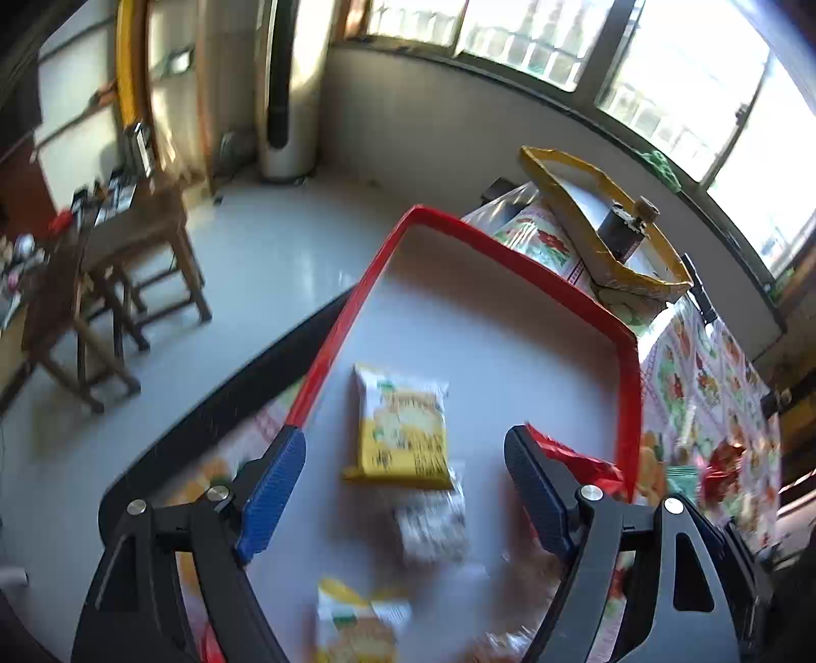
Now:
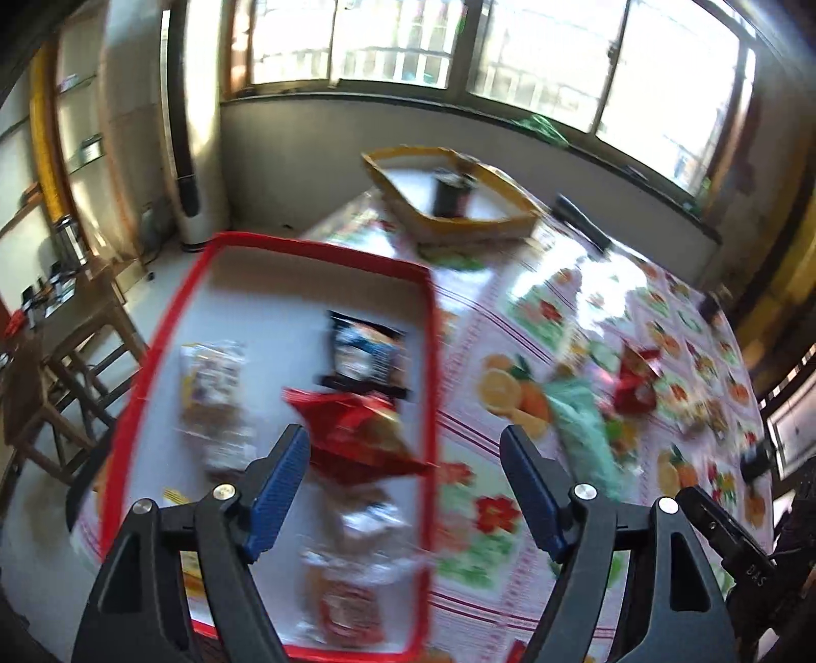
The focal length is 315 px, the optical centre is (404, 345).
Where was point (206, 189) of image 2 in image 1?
[297, 125]
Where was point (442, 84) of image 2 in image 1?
[570, 88]
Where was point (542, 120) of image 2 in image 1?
[661, 157]
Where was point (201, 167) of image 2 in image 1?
[297, 102]
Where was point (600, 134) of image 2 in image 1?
[710, 190]
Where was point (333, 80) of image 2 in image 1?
[457, 51]
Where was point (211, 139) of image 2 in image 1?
[313, 77]
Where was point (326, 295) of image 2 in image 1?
[540, 335]
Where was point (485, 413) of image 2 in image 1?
hidden
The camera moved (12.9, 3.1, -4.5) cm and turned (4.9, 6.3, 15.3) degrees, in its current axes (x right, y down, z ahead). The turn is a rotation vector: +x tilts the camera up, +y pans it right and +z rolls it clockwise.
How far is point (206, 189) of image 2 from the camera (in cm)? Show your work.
In image 1: (297, 125)
Lens distortion: too large to triangulate
Depth by eye ≈ 134.0 cm
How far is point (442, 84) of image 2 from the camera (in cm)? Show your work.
In image 1: (570, 88)
Lens distortion: too large to triangulate
Depth by eye ≈ 105.4 cm
